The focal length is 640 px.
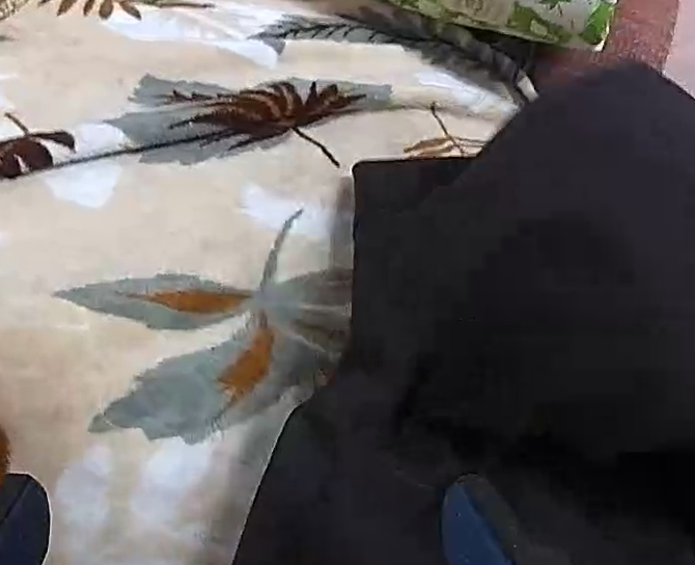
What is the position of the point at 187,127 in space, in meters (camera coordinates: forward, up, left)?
(0.339, 0.087, 0.087)

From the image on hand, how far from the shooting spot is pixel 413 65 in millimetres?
472

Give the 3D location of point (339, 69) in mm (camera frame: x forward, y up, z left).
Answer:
(429, 148, 2)

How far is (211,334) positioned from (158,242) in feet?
0.189

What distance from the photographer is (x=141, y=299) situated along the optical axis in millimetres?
248

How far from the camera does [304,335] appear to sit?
26.9cm

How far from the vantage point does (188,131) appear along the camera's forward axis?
0.340 metres

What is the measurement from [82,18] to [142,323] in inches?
11.47

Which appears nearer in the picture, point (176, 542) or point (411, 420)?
point (176, 542)

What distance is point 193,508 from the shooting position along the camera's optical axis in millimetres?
194

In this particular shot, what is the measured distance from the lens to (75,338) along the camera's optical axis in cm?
22.0

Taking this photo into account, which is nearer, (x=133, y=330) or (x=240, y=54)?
(x=133, y=330)

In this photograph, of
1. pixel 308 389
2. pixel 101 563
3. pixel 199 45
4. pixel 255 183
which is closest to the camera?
pixel 101 563

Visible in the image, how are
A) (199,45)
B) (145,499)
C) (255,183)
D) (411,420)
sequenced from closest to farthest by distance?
(145,499), (411,420), (255,183), (199,45)

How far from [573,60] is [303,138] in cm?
27.5

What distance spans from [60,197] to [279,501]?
7.32 inches

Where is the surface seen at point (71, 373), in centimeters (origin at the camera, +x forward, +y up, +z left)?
(20.9, -3.2, 9.7)

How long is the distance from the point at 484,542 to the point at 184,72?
1.206ft

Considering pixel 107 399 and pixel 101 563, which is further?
pixel 107 399

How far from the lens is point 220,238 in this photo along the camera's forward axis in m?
0.295

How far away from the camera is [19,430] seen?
18.6 cm

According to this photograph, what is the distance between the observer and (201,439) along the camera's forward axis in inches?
8.43

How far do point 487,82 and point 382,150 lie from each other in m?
0.173
